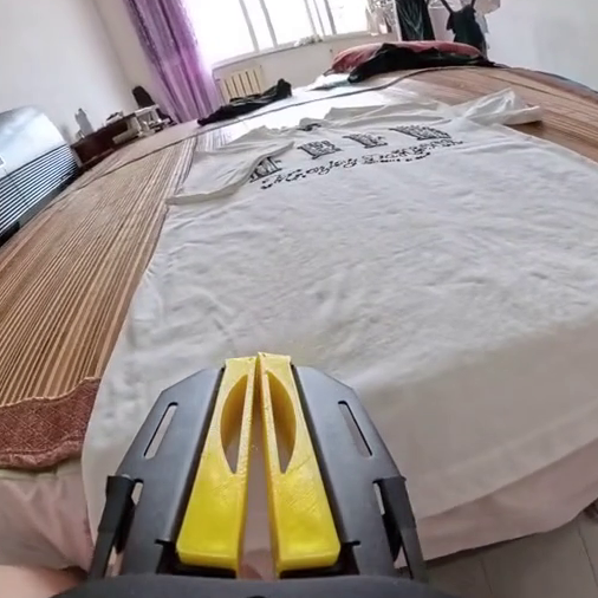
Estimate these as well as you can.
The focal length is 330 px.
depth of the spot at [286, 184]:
0.71 m
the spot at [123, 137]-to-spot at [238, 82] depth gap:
2.47 m
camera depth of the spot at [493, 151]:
0.67 m
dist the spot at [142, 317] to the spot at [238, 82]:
6.86 m
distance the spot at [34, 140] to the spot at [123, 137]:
1.04 m
